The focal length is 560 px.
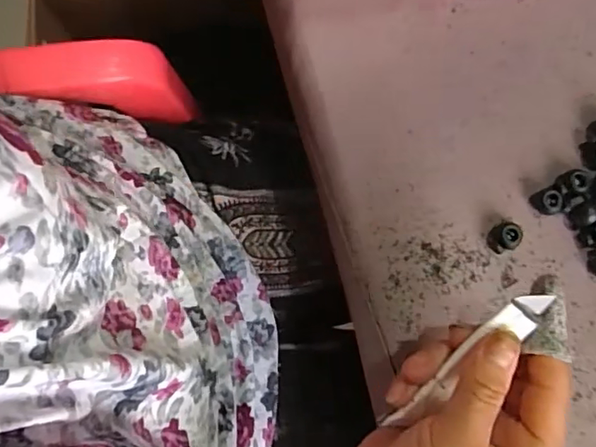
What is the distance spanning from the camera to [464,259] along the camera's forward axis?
325 mm

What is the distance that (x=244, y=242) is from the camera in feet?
1.36

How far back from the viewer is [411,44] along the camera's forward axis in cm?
34.7

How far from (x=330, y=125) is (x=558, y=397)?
7.61 inches

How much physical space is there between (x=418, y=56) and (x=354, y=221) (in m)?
0.11

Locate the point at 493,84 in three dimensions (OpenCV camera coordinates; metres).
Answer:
(0.121, -0.086, 0.343)

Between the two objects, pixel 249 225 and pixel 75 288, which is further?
pixel 249 225

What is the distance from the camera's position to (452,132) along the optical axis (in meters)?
0.34

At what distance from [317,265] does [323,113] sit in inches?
5.44

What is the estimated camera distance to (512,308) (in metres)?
0.25

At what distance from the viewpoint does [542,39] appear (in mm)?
350

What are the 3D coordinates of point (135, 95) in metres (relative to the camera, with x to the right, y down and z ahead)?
(-0.119, -0.094, 0.416)

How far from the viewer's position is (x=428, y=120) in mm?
339

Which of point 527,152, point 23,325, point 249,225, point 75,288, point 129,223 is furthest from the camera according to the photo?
point 249,225

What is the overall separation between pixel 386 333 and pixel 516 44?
198mm

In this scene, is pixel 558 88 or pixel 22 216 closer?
pixel 22 216

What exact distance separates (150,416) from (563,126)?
11.31 inches

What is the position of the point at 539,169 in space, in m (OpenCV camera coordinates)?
(0.145, -0.033, 0.333)

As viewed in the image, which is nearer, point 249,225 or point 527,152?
point 527,152

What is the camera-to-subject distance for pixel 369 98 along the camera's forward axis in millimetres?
341

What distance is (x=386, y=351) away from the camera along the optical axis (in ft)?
1.04

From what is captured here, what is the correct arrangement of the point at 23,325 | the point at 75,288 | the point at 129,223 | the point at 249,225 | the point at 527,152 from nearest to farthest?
1. the point at 23,325
2. the point at 75,288
3. the point at 129,223
4. the point at 527,152
5. the point at 249,225

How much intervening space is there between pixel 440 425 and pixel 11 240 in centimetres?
18.2
